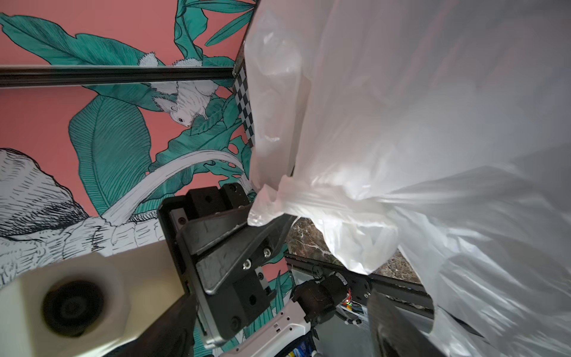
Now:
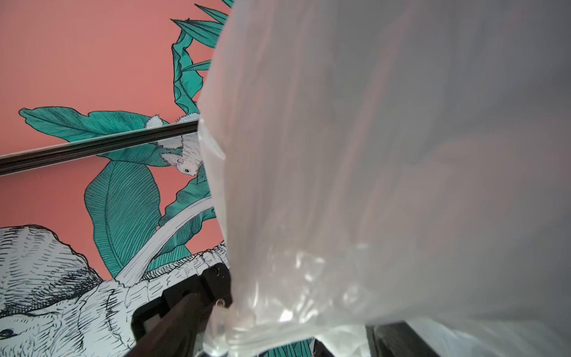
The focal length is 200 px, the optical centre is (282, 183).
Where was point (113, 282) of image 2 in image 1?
[99, 219]
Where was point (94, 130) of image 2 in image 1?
[80, 56]
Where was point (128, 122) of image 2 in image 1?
[120, 54]
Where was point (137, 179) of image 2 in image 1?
[127, 120]
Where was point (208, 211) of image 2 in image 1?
[199, 165]
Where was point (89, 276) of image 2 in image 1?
[74, 210]
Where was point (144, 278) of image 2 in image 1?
[131, 219]
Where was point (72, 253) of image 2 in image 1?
[56, 184]
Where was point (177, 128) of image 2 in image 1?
[173, 72]
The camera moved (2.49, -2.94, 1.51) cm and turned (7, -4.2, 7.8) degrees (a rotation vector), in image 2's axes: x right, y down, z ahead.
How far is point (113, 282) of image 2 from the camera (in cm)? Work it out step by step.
Same point in image 1: (99, 219)
Lens distortion: small, but non-square pixels can throw off triangulation
Estimated depth ≈ 55.4 cm
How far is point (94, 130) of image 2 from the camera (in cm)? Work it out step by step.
Same point in image 1: (80, 56)
Lens distortion: small, but non-square pixels can throw off triangulation
Estimated depth ≈ 61.3 cm
